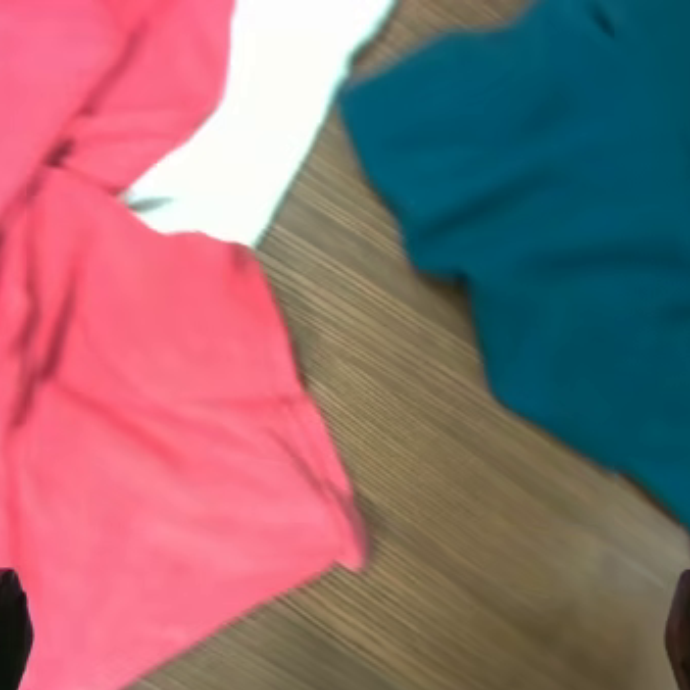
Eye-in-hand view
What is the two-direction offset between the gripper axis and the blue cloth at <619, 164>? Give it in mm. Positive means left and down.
(-108, -29)
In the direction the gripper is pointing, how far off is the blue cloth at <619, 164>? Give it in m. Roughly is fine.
0.21
